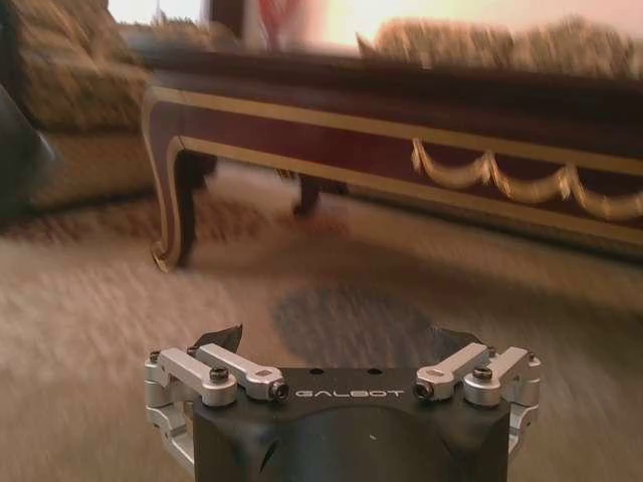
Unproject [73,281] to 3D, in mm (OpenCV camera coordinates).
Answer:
(-503, 79, 810)

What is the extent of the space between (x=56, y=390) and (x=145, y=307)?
23.5 cm

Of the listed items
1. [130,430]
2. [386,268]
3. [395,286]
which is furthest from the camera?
[386,268]

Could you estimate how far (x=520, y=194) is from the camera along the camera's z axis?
0.579m

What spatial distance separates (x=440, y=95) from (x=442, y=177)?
4.81 inches

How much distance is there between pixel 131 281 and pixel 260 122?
0.441 meters

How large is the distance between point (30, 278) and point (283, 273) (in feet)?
1.733

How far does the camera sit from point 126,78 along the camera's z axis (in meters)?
1.166

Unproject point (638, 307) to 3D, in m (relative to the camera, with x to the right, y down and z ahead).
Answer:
(0.877, 0.175, 1.061)

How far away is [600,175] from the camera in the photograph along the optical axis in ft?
1.740

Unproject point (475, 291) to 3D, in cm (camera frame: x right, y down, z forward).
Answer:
(42.0, 12.7, 103.4)

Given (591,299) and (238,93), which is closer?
(238,93)

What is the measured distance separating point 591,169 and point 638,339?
60.3 centimetres

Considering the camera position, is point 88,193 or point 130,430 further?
point 88,193

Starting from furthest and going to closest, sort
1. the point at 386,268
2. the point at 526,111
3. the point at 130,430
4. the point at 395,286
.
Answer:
the point at 386,268, the point at 395,286, the point at 526,111, the point at 130,430

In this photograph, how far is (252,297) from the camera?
2.735 ft

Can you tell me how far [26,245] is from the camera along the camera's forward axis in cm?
93.5

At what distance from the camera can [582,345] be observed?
2.750 feet

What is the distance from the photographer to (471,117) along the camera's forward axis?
577 mm

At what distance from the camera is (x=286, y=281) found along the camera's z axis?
915mm

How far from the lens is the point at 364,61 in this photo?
60.8 centimetres

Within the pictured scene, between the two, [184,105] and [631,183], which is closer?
[631,183]

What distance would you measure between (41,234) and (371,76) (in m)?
0.913
